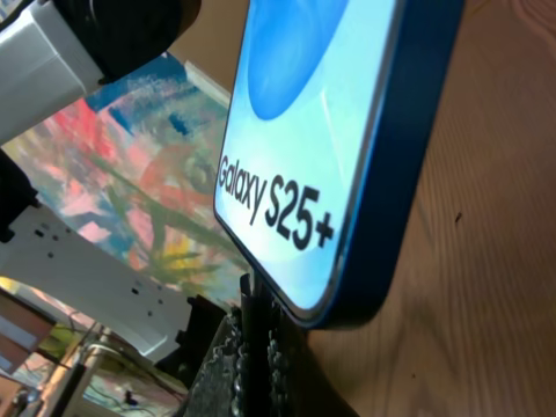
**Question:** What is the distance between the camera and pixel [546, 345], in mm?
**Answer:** around 285 mm

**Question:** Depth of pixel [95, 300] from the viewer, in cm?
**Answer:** around 34.9 cm

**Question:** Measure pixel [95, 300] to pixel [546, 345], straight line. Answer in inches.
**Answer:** around 14.7 in

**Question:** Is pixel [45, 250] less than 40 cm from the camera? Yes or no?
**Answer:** yes

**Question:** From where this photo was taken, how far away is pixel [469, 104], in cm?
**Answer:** around 51.5 cm

